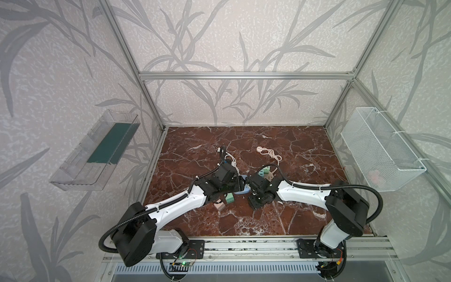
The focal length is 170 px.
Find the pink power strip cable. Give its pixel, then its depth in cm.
(263, 151), 109.4 cm
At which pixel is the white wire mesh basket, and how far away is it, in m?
(379, 163), 0.801 m
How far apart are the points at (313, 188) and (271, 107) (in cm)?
75.2
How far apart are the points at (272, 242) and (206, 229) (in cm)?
30.9
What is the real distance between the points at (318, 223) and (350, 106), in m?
0.708
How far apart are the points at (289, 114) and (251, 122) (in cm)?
27.2
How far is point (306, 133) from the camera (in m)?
1.206
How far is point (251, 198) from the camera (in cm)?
77.9
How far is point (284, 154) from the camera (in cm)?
108.6
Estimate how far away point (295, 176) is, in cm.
99.1
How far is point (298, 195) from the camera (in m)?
0.559
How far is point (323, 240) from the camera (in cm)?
63.0
